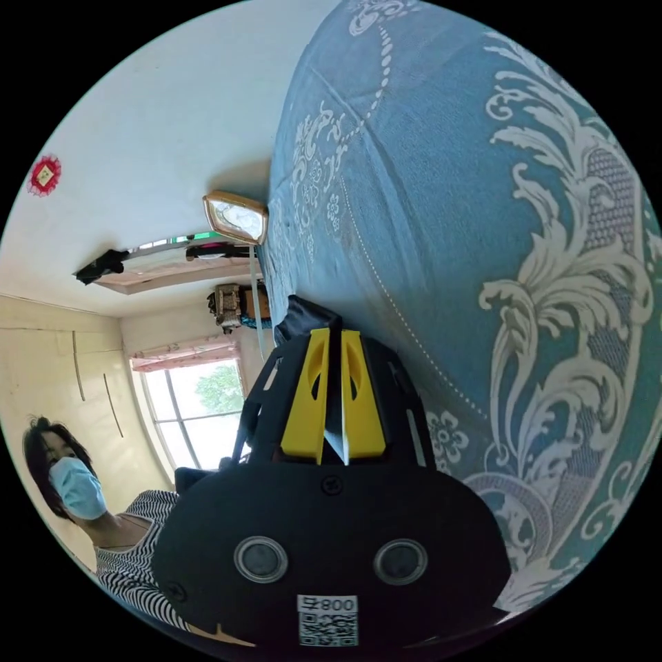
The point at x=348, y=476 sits 4.7 centimetres from the camera.
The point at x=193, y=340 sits 294.2 centimetres from the camera.
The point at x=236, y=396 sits 338.3 centimetres from the camera.
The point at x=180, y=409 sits 301.5 centimetres from the camera.
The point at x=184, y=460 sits 300.7 centimetres from the camera.
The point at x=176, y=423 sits 297.0 centimetres from the camera.
